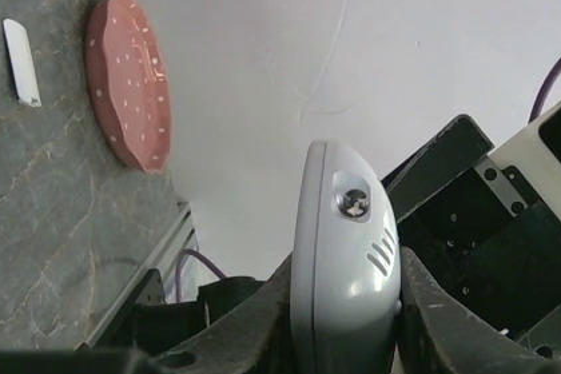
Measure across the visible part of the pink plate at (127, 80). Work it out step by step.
True size ~ 18.3 cm
Edges: (105, 1), (151, 171)
Apparent size = sqrt((151 - 105)**2 + (171 - 1)**2) = 176 px
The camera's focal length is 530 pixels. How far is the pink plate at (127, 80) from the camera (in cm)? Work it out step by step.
Distance = focal length * true size / apparent size = 530 * 18.3 / 176 = 55.1 cm
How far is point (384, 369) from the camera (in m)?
0.110
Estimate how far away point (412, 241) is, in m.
0.255
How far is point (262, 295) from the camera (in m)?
0.106
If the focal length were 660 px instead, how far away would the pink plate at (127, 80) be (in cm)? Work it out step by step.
Distance = focal length * true size / apparent size = 660 * 18.3 / 176 = 68.6 cm
